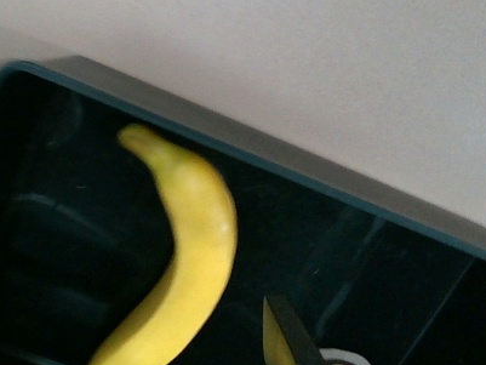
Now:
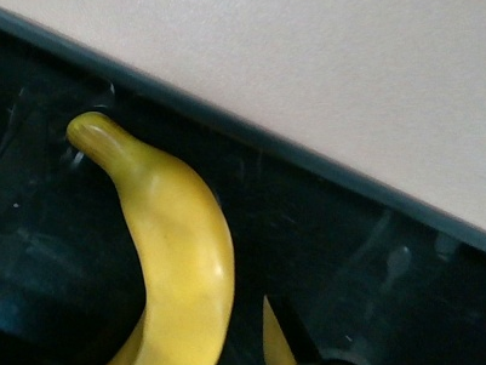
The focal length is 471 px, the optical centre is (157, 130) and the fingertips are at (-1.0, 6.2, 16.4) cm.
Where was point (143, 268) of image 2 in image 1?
[171, 227]
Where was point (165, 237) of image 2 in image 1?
[188, 206]
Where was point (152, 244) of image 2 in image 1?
[178, 212]
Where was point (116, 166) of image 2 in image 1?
[154, 161]
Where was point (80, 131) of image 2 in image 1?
[127, 137]
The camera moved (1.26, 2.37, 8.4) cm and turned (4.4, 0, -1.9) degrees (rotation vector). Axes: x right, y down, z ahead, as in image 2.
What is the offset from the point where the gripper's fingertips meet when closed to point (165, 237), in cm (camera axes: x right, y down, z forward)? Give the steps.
Same point in image 1: (188, 206)
Lens distortion: small
Corrected for the turn = (188, 206) rotated by (-4.4, 0, 1.9) degrees = (185, 245)
Disparity in x = 185 − 165 = 20 px
Pixels from centre = 185 − 157 = 28 px
Depth = (focal length × move right − pixels from centre × move ahead) / disparity = (471 × 1.26 − 28 × 8.4) / 20 = (593.46 − 235.2) / 20 = 358.26 / 20 = 17.9 cm
Right of the camera = (x − centre x) × depth / focal length = (165 − 157) × 17.9 / 471 = 0.3 cm
Down from the camera = (y − centre y) × depth / focal length = (237 − 130) × 17.9 / 471 = 4.1 cm
From the fingertips = (right, down, depth) − fingertips = (0.3, 4.1, 17.9) − (-1.0, 6.2, 16.4) = (1.3, -2.1, 1.5) cm
Would closing now pinch that exact spot? no
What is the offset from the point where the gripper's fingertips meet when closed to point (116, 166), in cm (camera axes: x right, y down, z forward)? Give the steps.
Same point in image 1: (154, 161)
Lens distortion: small
Corrected for the turn = (154, 161) rotated by (-4.4, 0, 1.9) degrees = (152, 197)
Disparity in x = 152 − 116 = 36 px
Pixels from centre = 152 − 157 = -5 px
Depth = (focal length × move right − pixels from centre × move ahead) / disparity = (471 × 1.26 − (-5) × 8.4) / 36 = (593.46 − (-42)) / 36 = 635.46 / 36 = 17.7 cm
Right of the camera = (x − centre x) × depth / focal length = (116 − 157) × 17.7 / 471 = -1.5 cm
Down from the camera = (y − centre y) × depth / focal length = (166 − 130) × 17.7 / 471 = 1.4 cm
From the fingertips = (right, down, depth) − fingertips = (-1.5, 1.4, 17.7) − (-1.0, 6.2, 16.4) = (-0.5, -4.8, 1.3) cm
Would closing now pinch that exact spot? no
